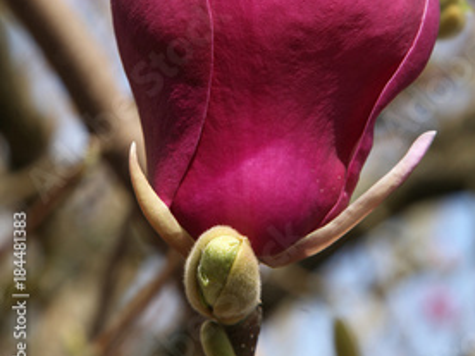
Query: Not the pixel distance, the real one: how far is the small side bud at x=222, y=276 from the spot at x=176, y=148?
[a] 1.6cm
[b] 4.6cm
[c] 2.7cm
Result: [c] 2.7cm
Query: Not the pixel distance, the real one: how far is the spot at x=339, y=122 from the spot at x=405, y=6?
[a] 1.3cm
[b] 5.4cm
[c] 2.7cm
Result: [c] 2.7cm
Query: Camera distance of the small side bud at x=222, y=276?
[a] 53.7cm
[b] 28.5cm
Result: [b] 28.5cm
